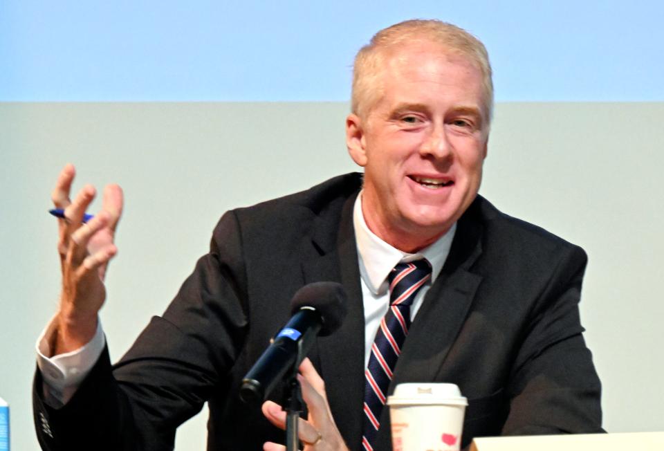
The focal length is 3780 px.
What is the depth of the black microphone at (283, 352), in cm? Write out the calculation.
Opposite edges: (344, 291), (240, 395)
True size parallel to the image plane ≈ 15.9 cm
Size in pixels = √((344 − 240)² + (395 − 291)²) = 147 px
Distance = focal length × true size ÷ size in pixels = 3780 × 15.9 ÷ 147 = 408.9 cm
